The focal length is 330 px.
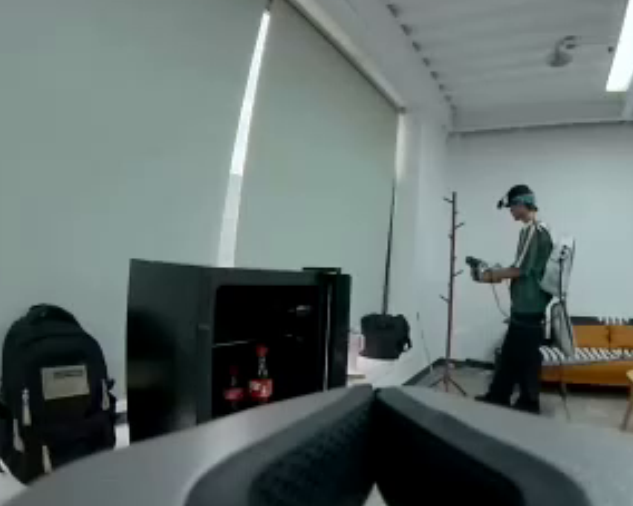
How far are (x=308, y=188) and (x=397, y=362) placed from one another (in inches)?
59.98

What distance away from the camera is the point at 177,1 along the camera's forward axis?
3.761ft

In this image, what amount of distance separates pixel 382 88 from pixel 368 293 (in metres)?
1.688

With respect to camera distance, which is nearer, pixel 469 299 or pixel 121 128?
pixel 121 128

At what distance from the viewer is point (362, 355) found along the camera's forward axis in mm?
2435

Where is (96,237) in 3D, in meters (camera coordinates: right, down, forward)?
(-0.744, -0.043, 1.067)

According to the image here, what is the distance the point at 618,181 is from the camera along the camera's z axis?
2.506m

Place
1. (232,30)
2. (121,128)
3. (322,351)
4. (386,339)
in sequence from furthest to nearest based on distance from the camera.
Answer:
(386,339)
(232,30)
(121,128)
(322,351)

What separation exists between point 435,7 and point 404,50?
1.527 feet

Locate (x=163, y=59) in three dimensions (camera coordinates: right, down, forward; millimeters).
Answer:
(-618, -737, 1161)

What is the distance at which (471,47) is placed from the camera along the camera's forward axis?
2245 millimetres

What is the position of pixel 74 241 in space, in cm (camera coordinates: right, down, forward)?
(-79.0, -2.5, 100.8)

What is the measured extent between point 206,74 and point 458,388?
2.871 m

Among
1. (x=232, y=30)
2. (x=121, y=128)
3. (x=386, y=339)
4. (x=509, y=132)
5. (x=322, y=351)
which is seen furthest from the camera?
(x=509, y=132)

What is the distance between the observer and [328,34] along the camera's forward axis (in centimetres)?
191.4

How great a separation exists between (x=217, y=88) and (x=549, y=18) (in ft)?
7.516

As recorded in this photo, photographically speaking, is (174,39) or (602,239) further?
(602,239)

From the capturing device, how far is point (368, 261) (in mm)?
2572

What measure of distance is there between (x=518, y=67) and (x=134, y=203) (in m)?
3.076

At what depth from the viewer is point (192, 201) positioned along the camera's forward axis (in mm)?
1353

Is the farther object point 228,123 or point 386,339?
point 386,339

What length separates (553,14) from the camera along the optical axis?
1.638 meters

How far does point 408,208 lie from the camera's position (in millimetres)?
2837
